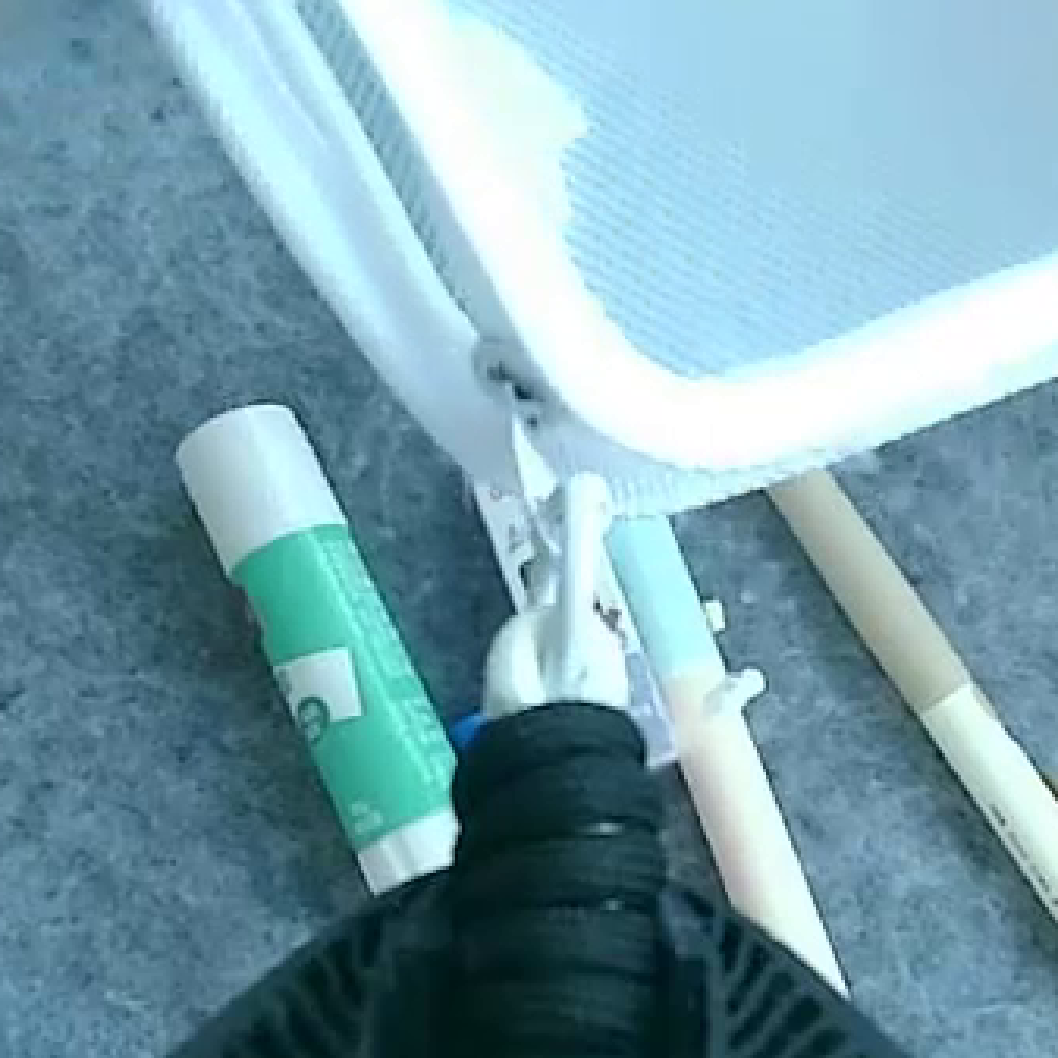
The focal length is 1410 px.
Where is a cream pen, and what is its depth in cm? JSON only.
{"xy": [1009, 817], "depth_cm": 21.7}
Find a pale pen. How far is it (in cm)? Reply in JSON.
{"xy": [714, 736], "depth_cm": 21.3}
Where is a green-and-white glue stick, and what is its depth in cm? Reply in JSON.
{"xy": [309, 642], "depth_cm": 20.4}
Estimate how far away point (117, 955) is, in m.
0.21
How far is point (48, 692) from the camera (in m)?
0.22
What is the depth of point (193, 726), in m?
0.22
